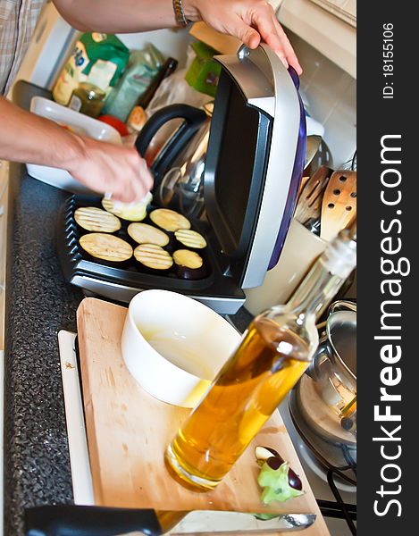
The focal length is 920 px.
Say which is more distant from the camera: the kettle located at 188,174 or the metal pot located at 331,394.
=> the kettle
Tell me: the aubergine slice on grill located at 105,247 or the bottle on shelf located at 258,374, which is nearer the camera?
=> the bottle on shelf
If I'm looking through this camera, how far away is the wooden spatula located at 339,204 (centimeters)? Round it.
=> approximately 133 cm
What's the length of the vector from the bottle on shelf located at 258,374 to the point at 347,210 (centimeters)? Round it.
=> approximately 43 cm
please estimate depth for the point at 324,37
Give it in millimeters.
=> approximately 1355 mm
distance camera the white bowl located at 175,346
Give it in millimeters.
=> approximately 1171 mm
